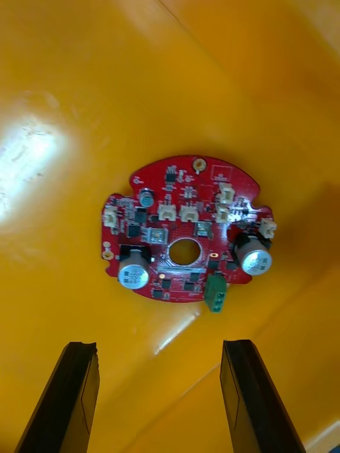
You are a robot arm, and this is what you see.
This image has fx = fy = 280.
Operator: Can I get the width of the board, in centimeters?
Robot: 8.8
